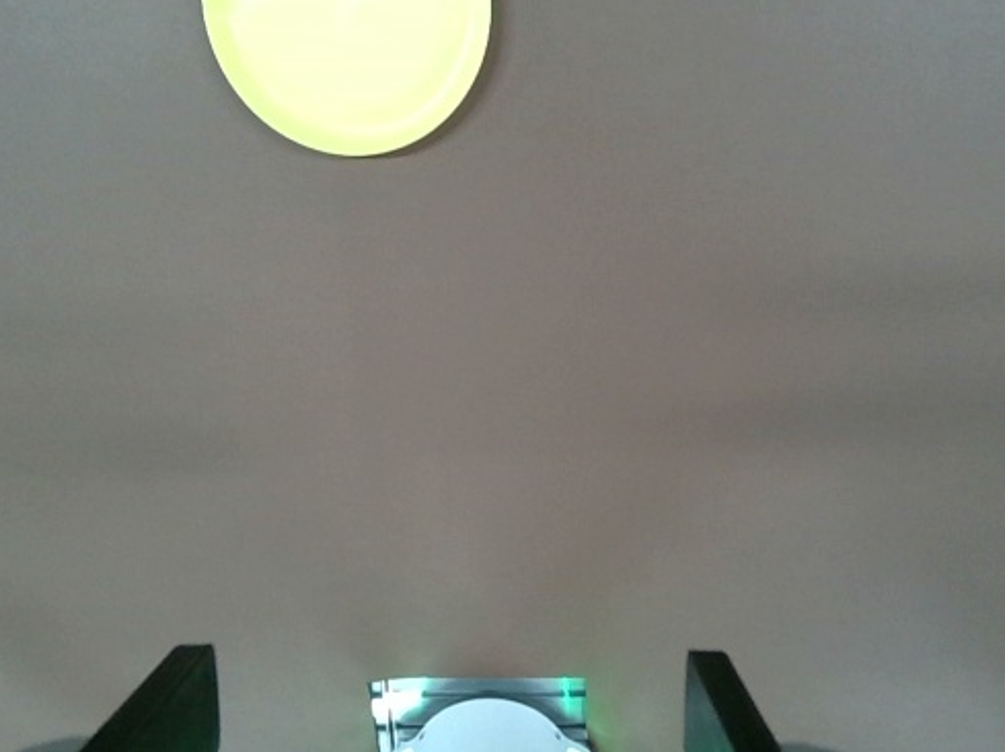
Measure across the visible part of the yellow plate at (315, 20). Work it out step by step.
Actual size ≈ 18.5 cm
Edge pixels: (206, 20), (490, 20)
Size in pixels = 490 - 206 = 284 px
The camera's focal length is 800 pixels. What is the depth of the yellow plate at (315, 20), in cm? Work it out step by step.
Depth = focal length · actual size / size in pixels = 800 · 18.5 / 284 = 52.1 cm
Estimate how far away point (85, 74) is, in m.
0.54
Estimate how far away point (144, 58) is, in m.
0.54
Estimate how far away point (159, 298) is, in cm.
59.8
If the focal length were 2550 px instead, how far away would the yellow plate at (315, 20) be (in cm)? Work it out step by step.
Depth = focal length · actual size / size in pixels = 2550 · 18.5 / 284 = 166.1 cm
